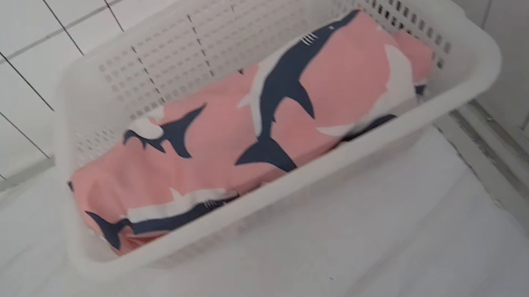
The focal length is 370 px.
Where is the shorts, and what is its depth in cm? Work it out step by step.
Location: (243, 120)
Endpoints: (81, 211), (420, 41)
Span in the image = sqrt((420 - 81)^2 + (211 - 41)^2) = 379 px
Real span ≈ 31.7 cm
Depth = focal length * real span / span in the image = 370 * 31.7 / 379 = 30.9 cm
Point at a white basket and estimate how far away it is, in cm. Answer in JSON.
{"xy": [208, 27], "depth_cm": 45.1}
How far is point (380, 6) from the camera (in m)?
0.367
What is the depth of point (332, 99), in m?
0.308
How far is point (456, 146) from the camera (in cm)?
35.2
